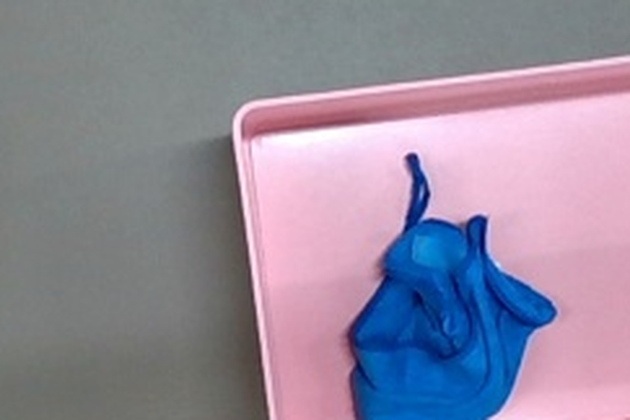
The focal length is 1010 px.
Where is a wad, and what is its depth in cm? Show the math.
Location: (439, 338)
Endpoints: (375, 295), (527, 346)
Apparent span = sqrt((527 - 375)^2 + (346 - 295)^2) = 160 px
True span: about 10.1 cm
Depth = focal length * true span / apparent span = 1010 * 10.1 / 160 = 63.8 cm
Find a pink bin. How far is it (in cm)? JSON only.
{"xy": [540, 117], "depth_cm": 63.5}
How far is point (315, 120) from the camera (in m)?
0.621
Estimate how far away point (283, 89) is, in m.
0.637
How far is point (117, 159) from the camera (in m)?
0.641
